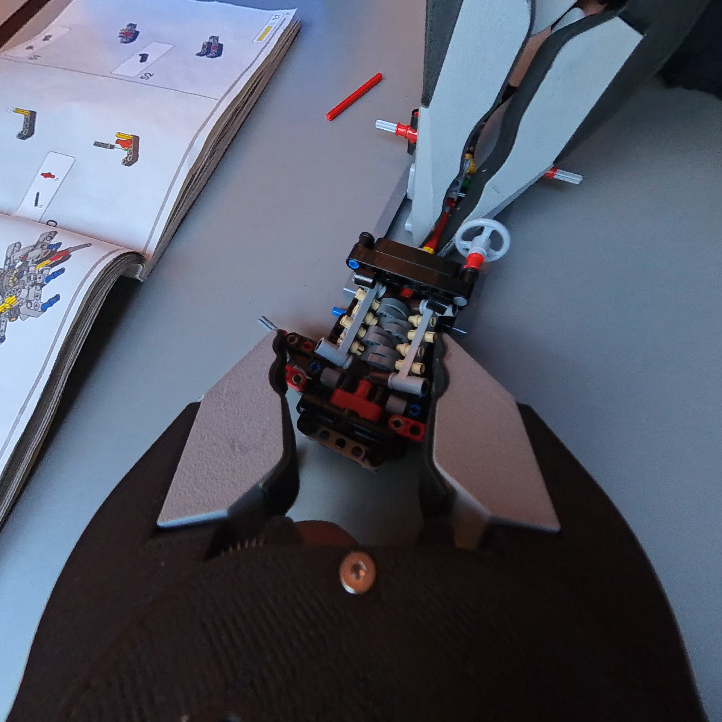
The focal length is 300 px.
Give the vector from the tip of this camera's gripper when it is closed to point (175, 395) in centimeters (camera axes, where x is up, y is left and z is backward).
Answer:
(-3.3, 9.7, -0.6)

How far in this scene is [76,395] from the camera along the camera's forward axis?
6.22 inches

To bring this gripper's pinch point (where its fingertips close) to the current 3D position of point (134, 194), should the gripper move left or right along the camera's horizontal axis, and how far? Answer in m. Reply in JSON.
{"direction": "left", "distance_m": 0.142}

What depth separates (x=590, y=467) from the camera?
5.80 inches

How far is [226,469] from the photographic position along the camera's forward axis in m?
0.071

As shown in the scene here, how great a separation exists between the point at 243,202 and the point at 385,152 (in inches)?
4.15

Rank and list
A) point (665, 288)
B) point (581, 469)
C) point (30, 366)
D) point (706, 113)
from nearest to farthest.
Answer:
point (581, 469) < point (30, 366) < point (665, 288) < point (706, 113)

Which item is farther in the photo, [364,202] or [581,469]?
[364,202]

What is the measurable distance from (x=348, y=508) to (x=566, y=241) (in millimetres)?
204

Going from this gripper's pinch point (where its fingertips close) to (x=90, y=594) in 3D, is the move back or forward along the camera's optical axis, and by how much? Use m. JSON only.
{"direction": "back", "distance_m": 0.102}

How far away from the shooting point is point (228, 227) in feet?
0.637

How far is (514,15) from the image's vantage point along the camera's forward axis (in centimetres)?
10.2

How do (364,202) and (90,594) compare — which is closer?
(90,594)

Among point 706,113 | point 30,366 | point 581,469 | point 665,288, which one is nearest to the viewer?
point 581,469

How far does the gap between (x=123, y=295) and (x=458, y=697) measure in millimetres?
221

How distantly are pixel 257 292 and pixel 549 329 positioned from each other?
17.0 cm

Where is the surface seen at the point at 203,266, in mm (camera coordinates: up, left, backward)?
(58, 96, -185)

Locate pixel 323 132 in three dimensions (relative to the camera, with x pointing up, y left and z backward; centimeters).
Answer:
(16.7, 2.8, -22.2)

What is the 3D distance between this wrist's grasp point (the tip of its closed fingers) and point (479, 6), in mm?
122

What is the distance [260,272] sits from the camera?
0.602ft

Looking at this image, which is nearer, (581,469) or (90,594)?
(90,594)

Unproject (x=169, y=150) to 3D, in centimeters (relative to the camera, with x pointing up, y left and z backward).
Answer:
(13.5, 12.3, -19.4)

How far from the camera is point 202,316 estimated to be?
0.174 metres

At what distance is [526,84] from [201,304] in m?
0.184

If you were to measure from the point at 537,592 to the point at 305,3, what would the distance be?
0.435 meters

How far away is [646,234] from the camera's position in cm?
19.3

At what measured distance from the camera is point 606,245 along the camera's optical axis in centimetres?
19.0
